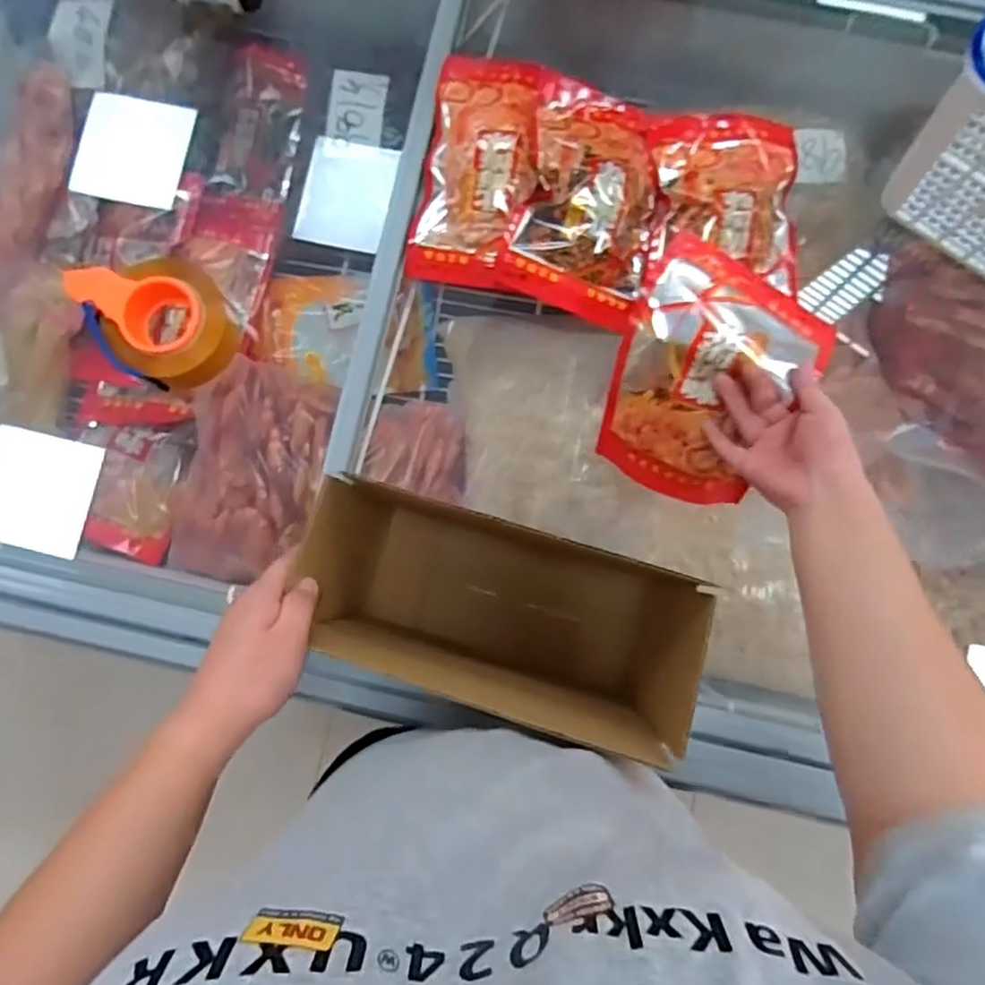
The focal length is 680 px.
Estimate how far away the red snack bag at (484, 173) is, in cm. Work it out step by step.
Edge pixels: (501, 60), (456, 285)
Physical size ≈ 25.6 cm
Apparent size = sqrt((501 - 456)^2 + (285 - 60)^2) = 229 px
Distance from the camera = focal length * physical size / apparent size = 680 * 25.6 / 229 = 76.0 cm
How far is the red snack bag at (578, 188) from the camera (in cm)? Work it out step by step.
Edge pixels: (616, 98), (561, 310)
Physical size ≈ 23.8 cm
Apparent size = sqrt((616 - 561)^2 + (310 - 98)^2) = 219 px
Distance from the camera = focal length * physical size / apparent size = 680 * 23.8 / 219 = 73.9 cm
